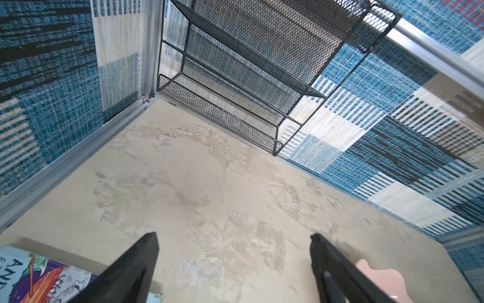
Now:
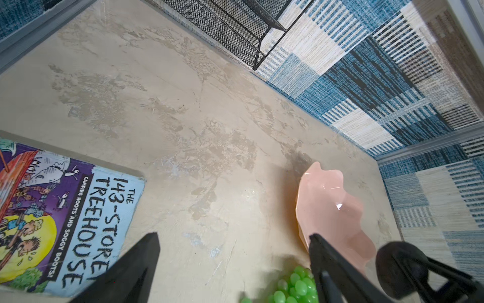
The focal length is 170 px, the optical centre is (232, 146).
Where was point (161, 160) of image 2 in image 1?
[180, 265]
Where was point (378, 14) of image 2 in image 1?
[390, 98]
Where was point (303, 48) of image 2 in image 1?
[320, 130]
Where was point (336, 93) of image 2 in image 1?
[366, 167]
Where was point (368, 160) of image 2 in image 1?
[430, 243]
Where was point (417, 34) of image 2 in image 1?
[440, 111]
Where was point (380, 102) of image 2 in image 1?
[421, 174]
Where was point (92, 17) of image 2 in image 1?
[137, 126]
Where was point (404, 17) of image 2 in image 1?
[420, 99]
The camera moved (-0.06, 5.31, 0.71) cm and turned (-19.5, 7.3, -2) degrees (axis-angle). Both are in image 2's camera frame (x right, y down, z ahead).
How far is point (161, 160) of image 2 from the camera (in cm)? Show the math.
Match in image 1: (180, 265)
Lens distortion: small, but non-square pixels can throw off triangulation
Depth by eye ≈ 29.4 cm
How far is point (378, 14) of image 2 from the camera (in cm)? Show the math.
Match in image 1: (390, 98)
Lens distortion: small, but non-square pixels can throw off triangulation
Depth by eye ≈ 40.8 cm
